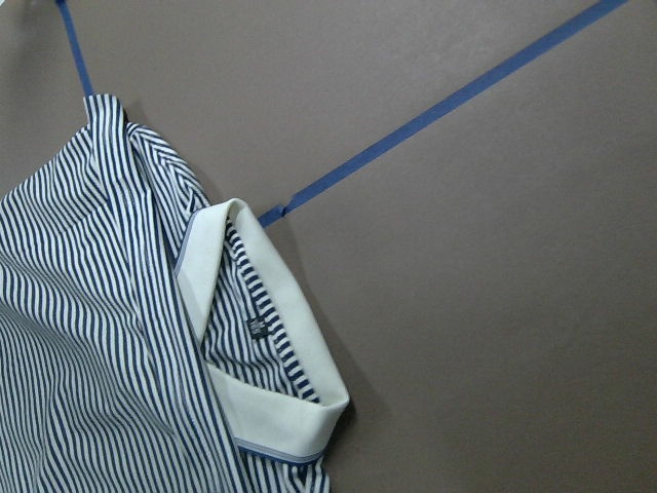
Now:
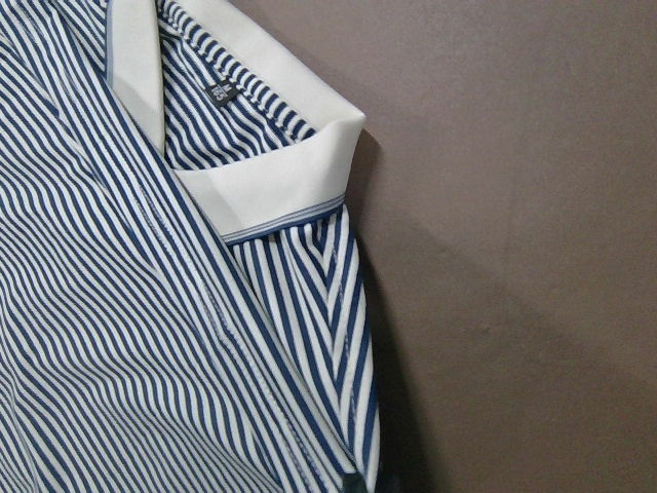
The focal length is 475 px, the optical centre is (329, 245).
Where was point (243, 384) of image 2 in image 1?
out of view
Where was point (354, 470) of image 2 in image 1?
out of view
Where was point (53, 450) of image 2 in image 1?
out of view
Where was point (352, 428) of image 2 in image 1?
out of view
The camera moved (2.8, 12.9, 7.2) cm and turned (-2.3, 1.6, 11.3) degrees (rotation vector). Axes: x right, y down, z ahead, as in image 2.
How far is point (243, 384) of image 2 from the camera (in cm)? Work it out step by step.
Same point in image 1: out of view, so can't triangulate
Depth by eye ≈ 20.9 cm
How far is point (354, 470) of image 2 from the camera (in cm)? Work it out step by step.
Same point in image 1: out of view, so can't triangulate
Depth by eye ≈ 18.0 cm
